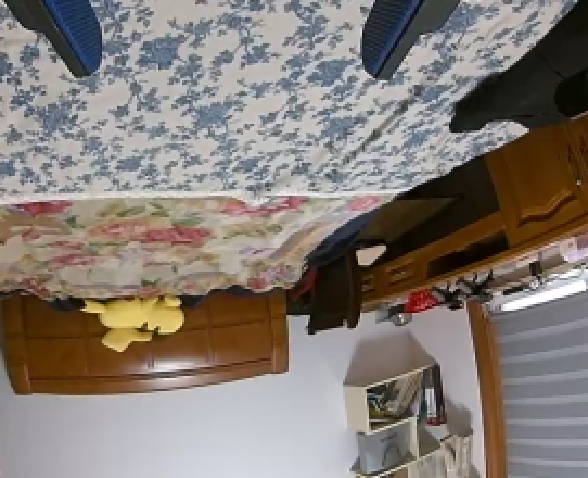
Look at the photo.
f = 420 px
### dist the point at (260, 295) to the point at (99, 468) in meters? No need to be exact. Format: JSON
{"answer_m": 1.3}

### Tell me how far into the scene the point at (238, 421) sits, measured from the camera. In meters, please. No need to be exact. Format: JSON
{"answer_m": 2.2}

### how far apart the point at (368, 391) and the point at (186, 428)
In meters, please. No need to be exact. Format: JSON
{"answer_m": 1.1}

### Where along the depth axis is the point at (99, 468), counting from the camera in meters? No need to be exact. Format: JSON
{"answer_m": 1.8}

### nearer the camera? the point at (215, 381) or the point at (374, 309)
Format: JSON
{"answer": "point at (215, 381)"}

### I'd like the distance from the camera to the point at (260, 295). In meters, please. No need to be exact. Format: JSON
{"answer_m": 2.2}

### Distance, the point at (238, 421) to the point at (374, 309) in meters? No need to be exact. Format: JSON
{"answer_m": 1.0}

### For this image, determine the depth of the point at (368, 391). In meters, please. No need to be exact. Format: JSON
{"answer_m": 2.4}

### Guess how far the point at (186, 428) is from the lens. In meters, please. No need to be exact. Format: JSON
{"answer_m": 2.0}

